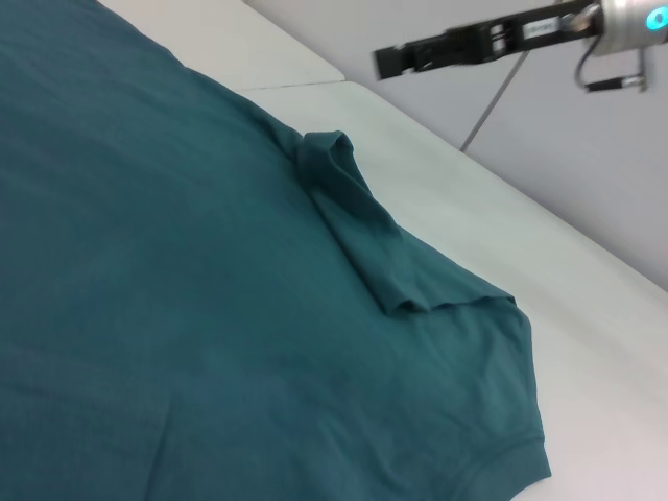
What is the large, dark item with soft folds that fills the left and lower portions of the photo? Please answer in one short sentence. It is a piece of teal fabric, which appears to be a garment such as a shirt.
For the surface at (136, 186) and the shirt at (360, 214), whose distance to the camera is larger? shirt at (360, 214)
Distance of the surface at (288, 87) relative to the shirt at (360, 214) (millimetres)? 248
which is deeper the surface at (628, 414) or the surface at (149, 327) surface at (628, 414)
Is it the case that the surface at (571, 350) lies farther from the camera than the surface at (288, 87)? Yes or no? No
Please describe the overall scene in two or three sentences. A large piece of dark teal fabric is spread over a pale, smooth surface, with part of its edge folded and bunched. In the upper right, a blurred black and silver robotic device with a glowing cyan light extends into view. The background is plain and light grey.
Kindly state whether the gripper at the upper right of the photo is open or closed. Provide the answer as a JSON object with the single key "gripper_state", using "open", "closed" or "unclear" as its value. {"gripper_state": "unclear"}
